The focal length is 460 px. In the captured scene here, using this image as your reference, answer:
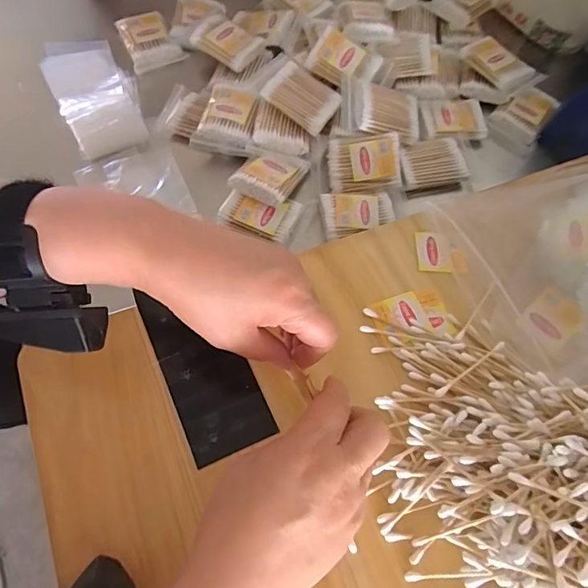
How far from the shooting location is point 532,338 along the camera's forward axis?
36.7cm

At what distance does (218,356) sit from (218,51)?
0.36m

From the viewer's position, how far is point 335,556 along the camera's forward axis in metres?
0.25

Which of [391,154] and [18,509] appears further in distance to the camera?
[18,509]

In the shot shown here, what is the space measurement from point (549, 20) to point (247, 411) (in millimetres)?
601

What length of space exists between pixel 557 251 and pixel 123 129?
0.42 meters

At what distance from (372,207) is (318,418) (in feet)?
0.88

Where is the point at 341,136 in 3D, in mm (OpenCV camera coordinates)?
(50, -163, 476)

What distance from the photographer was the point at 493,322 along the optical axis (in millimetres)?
371

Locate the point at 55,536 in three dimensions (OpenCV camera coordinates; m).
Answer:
(-0.152, 0.155, 0.291)

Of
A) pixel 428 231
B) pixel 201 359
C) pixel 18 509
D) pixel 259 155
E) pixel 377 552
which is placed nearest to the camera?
pixel 377 552

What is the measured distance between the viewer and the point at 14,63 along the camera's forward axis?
900 mm

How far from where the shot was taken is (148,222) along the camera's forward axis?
25.8 centimetres

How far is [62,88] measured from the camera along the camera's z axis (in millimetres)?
490

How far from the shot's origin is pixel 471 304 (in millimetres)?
377

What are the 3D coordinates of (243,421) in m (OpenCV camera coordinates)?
(-0.036, 0.091, 0.328)

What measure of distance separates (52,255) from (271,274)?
0.12 meters

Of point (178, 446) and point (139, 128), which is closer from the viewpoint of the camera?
point (178, 446)

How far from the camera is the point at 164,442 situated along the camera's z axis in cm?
32.0

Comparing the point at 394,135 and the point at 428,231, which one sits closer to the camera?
the point at 428,231

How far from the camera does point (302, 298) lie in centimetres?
26.7

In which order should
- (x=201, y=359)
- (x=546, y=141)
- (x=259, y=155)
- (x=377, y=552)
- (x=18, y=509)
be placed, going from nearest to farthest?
(x=377, y=552) → (x=201, y=359) → (x=259, y=155) → (x=546, y=141) → (x=18, y=509)

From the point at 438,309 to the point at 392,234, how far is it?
0.259 ft
